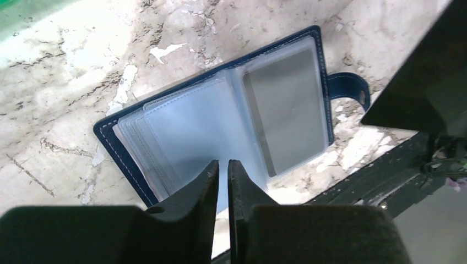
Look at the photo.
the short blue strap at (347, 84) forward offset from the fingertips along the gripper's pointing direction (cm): 6.8
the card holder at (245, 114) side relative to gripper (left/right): right
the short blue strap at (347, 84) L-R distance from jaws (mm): right: 96
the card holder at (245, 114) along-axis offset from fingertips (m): 0.030
